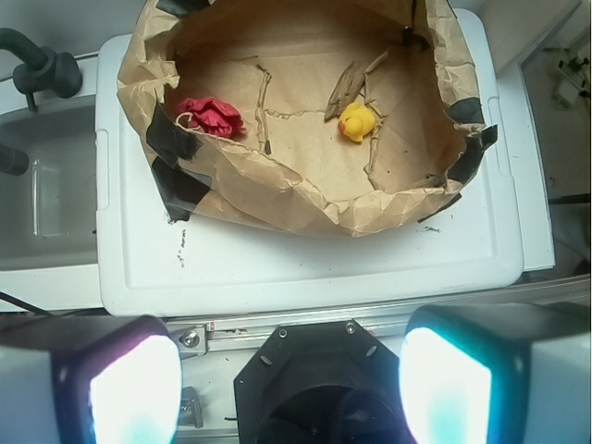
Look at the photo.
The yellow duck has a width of 3.3 centimetres.
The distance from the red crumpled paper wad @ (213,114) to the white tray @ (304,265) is 15.8 centimetres.
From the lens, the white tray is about 28.7 centimetres away.
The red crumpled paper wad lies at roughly 26.0 centimetres from the camera.
